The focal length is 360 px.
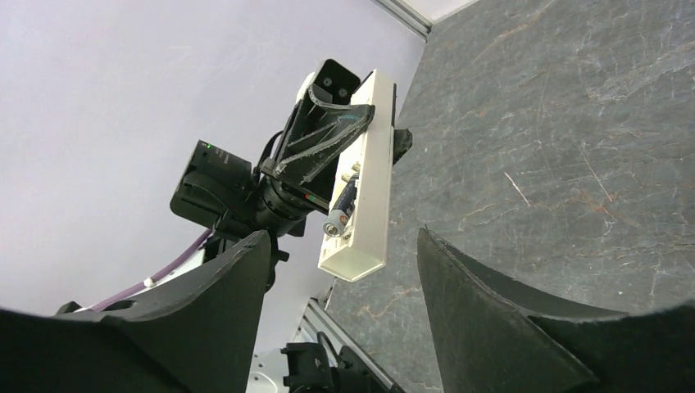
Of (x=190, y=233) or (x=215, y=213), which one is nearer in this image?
(x=215, y=213)

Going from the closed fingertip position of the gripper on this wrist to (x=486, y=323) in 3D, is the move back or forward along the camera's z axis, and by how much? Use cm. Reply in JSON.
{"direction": "back", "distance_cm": 7.2}

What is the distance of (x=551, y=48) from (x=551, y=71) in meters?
0.042

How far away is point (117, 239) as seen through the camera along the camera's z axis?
2.170 ft

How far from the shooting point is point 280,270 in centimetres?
80.3

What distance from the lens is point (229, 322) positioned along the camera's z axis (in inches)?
3.84

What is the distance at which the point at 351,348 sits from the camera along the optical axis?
0.626 meters

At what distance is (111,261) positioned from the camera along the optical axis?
0.660 m

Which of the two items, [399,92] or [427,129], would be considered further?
[399,92]

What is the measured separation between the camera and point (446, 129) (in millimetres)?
635

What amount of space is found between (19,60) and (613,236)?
2.886 feet

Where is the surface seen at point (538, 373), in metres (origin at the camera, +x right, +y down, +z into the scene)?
(0.033, 0.030, 0.059)

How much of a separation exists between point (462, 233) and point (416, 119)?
311mm

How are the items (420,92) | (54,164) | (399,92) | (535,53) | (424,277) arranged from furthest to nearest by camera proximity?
(399,92) → (420,92) → (54,164) → (535,53) → (424,277)

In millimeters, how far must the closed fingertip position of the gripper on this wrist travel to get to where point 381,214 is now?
35

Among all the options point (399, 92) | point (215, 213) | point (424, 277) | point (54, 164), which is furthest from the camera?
point (399, 92)

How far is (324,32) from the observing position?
0.795 metres

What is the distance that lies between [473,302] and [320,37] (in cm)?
81.1

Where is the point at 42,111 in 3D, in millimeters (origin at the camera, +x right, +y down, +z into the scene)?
(-519, -146, 600)

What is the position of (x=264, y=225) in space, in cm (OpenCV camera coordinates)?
(-8.0, 2.8, 34.7)

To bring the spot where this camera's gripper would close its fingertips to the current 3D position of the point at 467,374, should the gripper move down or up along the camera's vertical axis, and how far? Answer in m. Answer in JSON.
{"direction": "down", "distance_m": 0.028}

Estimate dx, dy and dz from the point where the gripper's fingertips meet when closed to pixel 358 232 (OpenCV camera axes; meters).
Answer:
(0.007, -0.001, 0.016)

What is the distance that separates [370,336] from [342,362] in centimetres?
6.8

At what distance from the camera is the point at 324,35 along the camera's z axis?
0.795 meters

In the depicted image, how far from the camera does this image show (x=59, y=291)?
63.2cm

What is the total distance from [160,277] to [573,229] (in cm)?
44.2

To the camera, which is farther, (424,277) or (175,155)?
(175,155)
